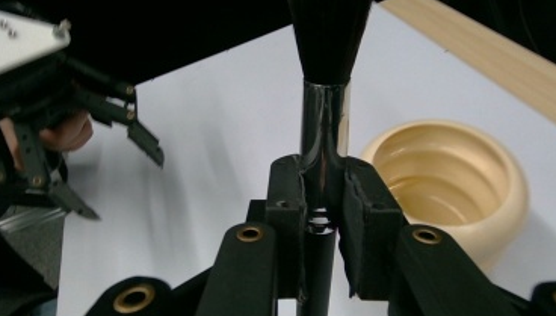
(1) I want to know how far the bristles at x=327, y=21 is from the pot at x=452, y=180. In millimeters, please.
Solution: 227 millimeters
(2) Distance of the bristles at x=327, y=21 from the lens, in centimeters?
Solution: 6.9 centimeters
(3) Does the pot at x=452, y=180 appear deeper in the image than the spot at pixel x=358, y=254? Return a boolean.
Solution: true
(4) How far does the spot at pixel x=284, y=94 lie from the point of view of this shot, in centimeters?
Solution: 43.1 centimeters
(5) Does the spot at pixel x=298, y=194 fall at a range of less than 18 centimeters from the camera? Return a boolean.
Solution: true
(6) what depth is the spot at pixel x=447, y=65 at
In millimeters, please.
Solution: 396 millimeters
